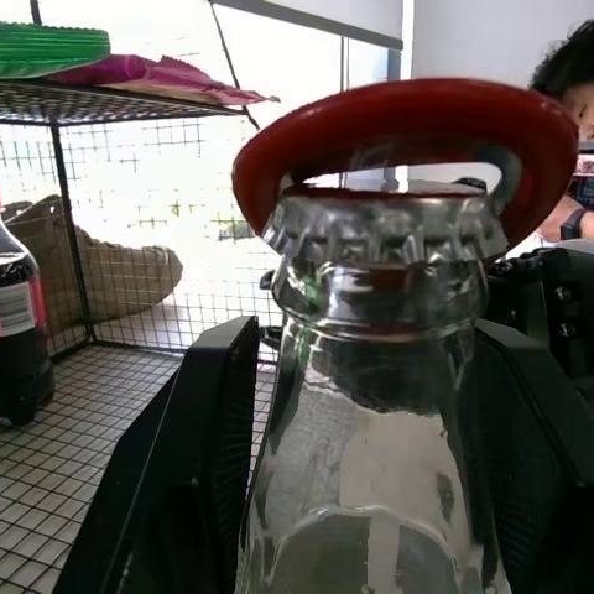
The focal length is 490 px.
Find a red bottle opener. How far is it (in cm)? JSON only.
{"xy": [428, 120], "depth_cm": 6.1}
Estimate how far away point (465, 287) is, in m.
0.075
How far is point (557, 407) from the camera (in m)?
0.067
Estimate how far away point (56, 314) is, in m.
0.434
